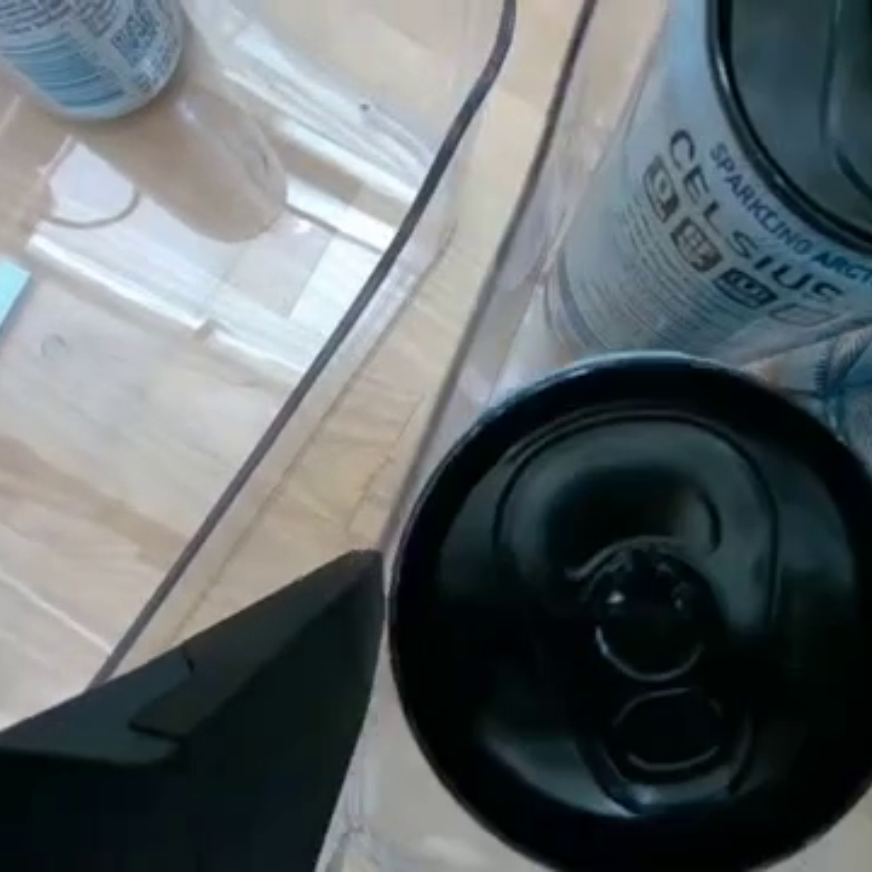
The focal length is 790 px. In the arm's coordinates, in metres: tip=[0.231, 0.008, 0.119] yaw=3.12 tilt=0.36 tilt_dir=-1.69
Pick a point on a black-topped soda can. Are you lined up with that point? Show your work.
Black-topped soda can: at (655, 604)
Where the gripper would land: (615, 573)
Gap right in the picture ≈ 0.002 m
Gap up in the picture ≈ 0.000 m
Picture right, in the arm's axes = (cos(yaw), sin(yaw)) = (cos(3.12), sin(3.12)) = (-1.000, 0.022)
Picture up, in the arm's axes = (-sin(yaw), cos(yaw)) = (-0.022, -1.000)
Move = gap right * picture right + gap up * picture up = 0.002 * (-1.000, 0.022) + 0.000 * (-0.022, -1.000) = (-0.002, 0.000) m
Target = tip + move = (0.231, 0.008) + (-0.002, 0.000) = (0.229, 0.008) m
Distance to move = sqrt((-0.002)^2 + 0.000^2) = 0.002 m
Lined up (within 0.02 m)? 0.002 < 0.02, so yes
